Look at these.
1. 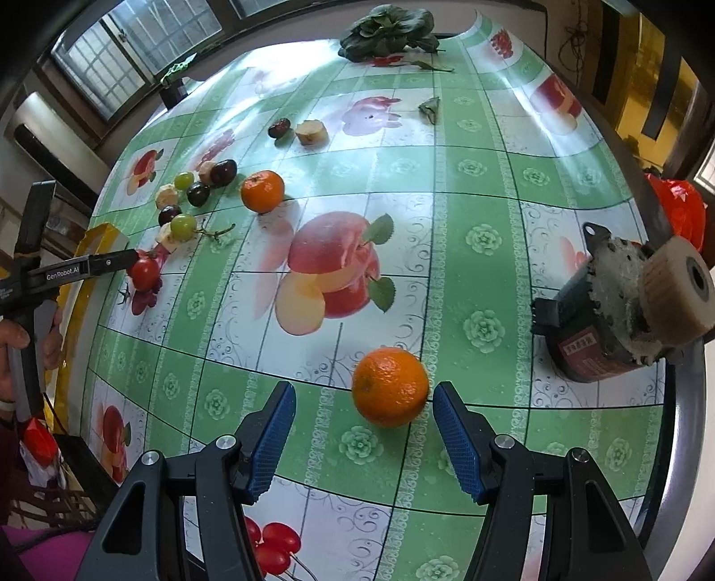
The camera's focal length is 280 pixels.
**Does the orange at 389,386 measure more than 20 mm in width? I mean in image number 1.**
Yes.

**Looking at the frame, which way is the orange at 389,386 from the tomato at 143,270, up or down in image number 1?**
Down.

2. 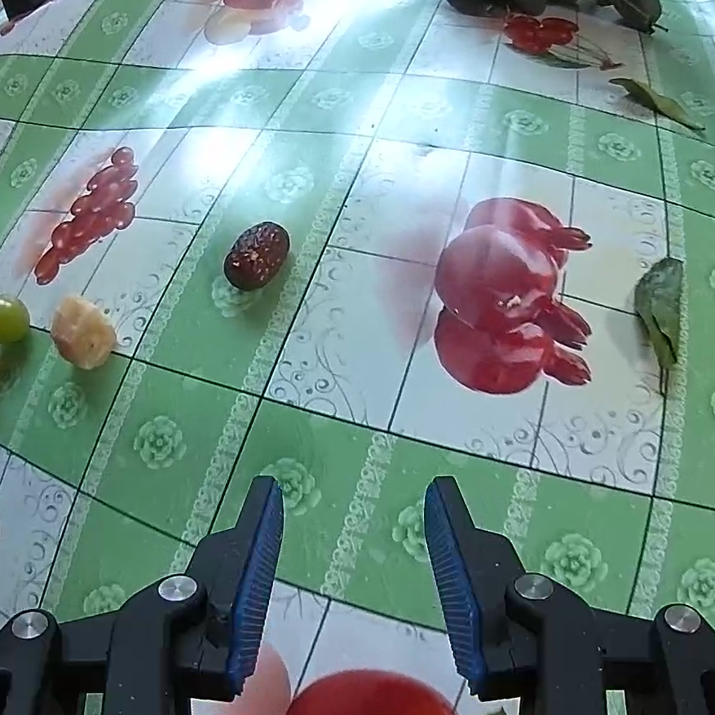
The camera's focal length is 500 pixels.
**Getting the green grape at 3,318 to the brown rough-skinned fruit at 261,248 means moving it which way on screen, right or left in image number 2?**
Right.

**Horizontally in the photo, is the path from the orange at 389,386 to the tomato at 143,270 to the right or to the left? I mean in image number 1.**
Left.

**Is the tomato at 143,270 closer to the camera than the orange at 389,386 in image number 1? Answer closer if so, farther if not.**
Farther.

